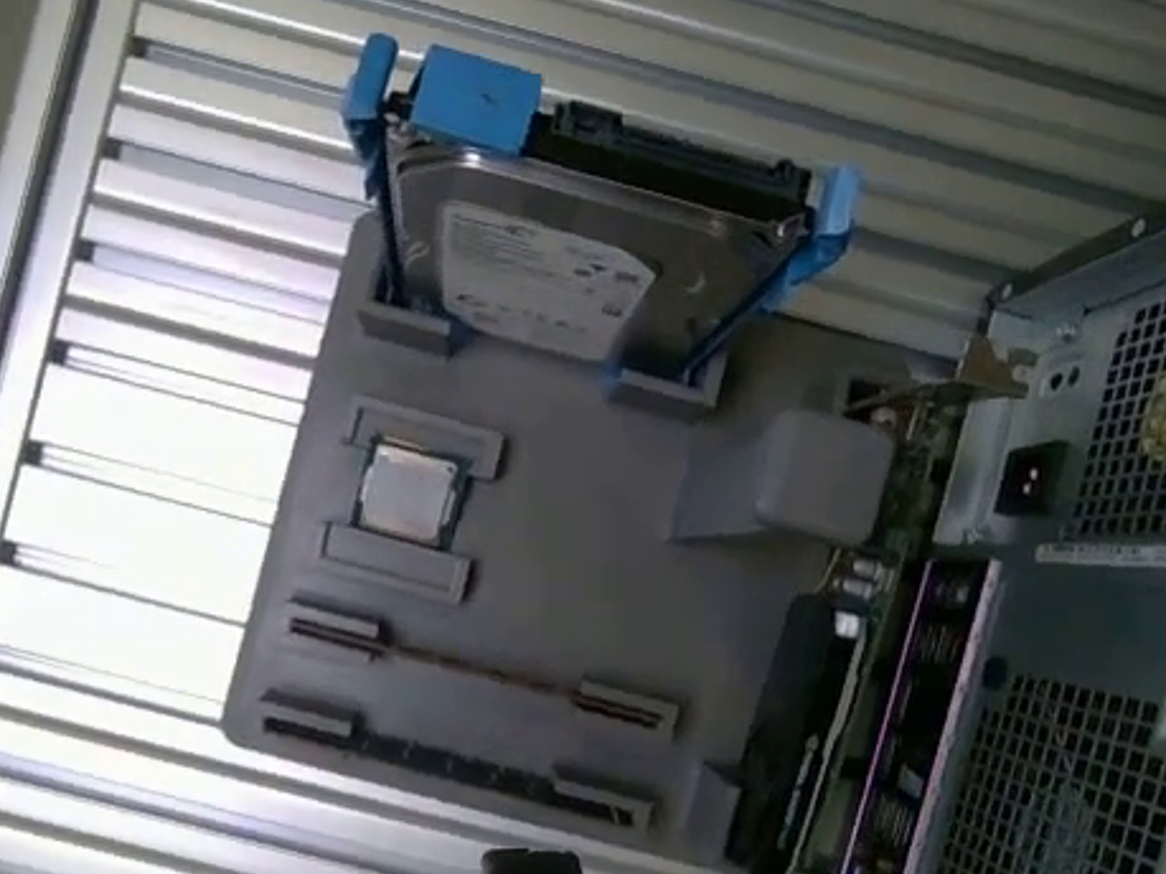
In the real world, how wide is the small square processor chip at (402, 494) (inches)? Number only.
1.4
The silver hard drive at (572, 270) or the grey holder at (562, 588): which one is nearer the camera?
silver hard drive
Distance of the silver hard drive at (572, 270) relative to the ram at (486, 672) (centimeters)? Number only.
15.3
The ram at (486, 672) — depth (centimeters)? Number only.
37.0
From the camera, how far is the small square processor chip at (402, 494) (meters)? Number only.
0.365
